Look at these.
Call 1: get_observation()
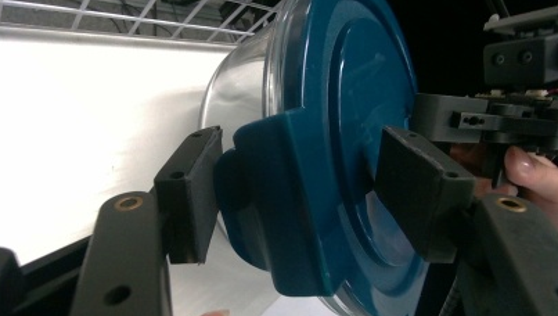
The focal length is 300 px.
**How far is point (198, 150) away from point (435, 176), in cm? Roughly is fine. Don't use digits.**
seven centimetres

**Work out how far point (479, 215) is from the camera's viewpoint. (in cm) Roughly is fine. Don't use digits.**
seven centimetres

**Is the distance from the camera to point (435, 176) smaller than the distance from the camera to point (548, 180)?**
yes

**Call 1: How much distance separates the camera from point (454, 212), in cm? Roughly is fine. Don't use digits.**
eight centimetres

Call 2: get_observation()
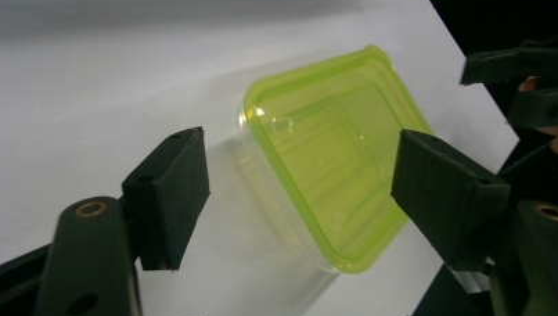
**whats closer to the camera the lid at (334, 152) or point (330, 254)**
point (330, 254)

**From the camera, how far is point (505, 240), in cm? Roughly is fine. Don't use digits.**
seven centimetres

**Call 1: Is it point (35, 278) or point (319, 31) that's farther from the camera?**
point (319, 31)

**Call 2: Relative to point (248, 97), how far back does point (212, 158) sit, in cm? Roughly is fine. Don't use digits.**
three centimetres

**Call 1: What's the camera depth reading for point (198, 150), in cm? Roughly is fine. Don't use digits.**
nine centimetres

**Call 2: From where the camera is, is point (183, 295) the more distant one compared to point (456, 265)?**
yes

